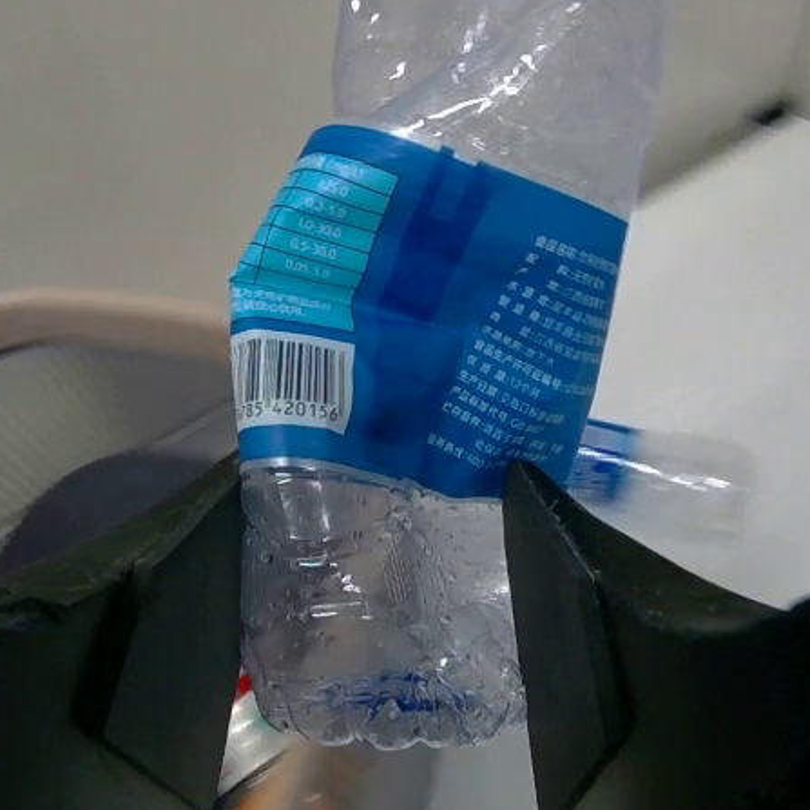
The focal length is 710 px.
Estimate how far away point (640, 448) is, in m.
0.53
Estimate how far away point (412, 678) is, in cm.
14.2
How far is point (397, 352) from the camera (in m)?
0.13
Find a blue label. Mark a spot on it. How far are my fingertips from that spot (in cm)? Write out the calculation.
Where the fingertips would meet: at (384, 472), depth ~ 14.9 cm
Blue label: at (423, 294), depth ~ 13.4 cm
Forward = object depth - fingertip depth = 13.4 - 14.9 = -1.5 cm
Right of the fingertips ~ 0.8 cm
Down from the fingertips ~ -3.5 cm
Straight-line distance = sqrt(forward**2 + right**2 + down**2) = sqrt((-1.5)**2 + 0.8**2 + (-3.5)**2) = 3.9 cm
